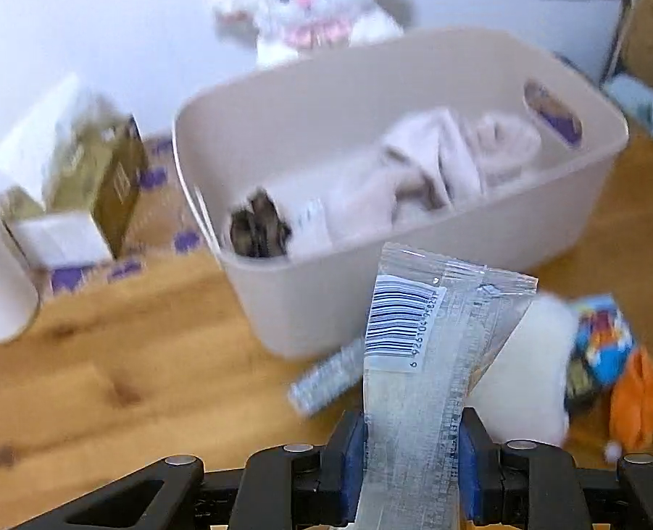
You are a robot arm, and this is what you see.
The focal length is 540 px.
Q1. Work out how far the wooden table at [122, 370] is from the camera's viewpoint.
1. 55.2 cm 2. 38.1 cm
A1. 2

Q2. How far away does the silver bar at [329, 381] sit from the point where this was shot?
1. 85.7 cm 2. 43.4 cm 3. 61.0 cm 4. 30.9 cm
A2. 4

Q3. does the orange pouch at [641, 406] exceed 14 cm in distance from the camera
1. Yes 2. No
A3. 1

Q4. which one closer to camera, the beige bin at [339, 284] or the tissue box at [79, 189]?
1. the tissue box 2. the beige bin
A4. 2

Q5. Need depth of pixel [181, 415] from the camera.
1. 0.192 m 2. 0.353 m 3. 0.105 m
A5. 2

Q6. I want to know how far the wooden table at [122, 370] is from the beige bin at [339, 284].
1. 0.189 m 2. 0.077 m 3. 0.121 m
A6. 1

